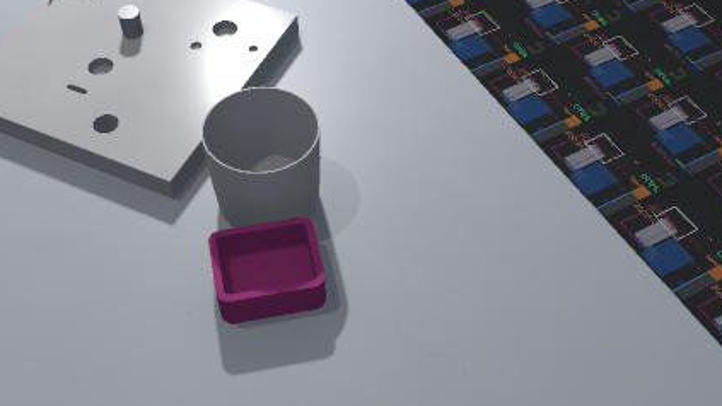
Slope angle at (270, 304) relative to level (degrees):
90°
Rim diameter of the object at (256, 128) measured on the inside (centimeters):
8cm
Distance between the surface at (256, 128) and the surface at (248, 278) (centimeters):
11cm
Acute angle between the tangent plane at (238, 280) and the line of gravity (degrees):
90°
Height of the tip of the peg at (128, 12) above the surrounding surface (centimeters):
2cm
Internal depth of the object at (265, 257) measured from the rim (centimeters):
2cm
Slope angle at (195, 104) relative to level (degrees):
0°
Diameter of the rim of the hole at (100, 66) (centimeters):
2cm
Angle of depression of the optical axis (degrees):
51°
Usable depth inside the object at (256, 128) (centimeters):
7cm
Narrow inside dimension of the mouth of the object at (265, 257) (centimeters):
5cm
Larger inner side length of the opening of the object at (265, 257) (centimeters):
6cm
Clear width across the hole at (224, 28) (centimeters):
2cm
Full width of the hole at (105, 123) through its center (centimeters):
2cm
